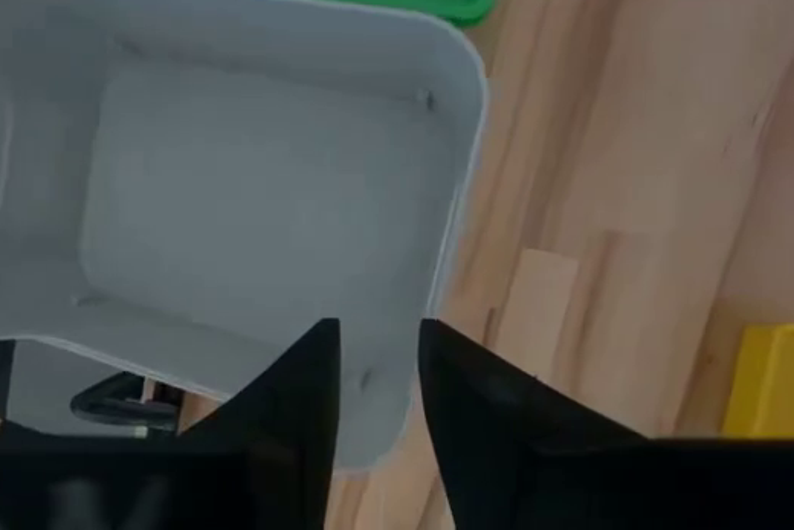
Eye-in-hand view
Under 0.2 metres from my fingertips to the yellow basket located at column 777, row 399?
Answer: No.
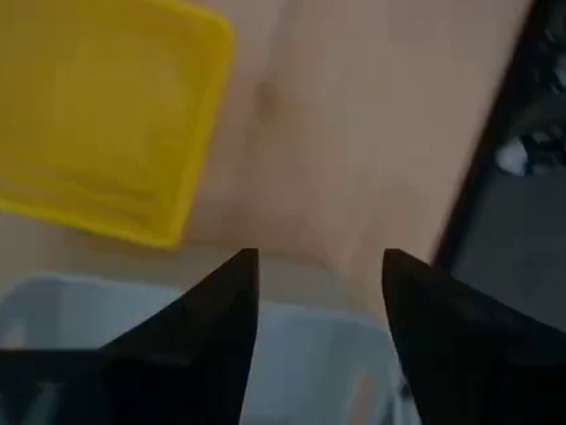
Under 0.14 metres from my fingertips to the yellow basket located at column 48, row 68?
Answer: No.
